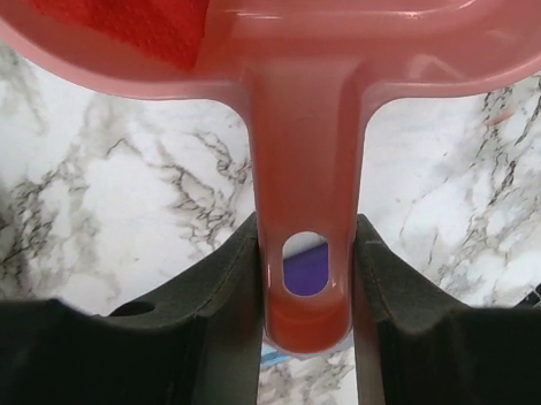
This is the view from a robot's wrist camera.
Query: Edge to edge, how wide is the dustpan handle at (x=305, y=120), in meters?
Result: 0.024 m
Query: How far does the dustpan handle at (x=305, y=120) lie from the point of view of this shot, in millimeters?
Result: 102 mm
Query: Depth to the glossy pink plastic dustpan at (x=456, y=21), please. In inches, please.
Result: 4.5 in
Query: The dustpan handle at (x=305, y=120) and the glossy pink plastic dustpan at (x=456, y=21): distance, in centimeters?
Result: 4.9 cm
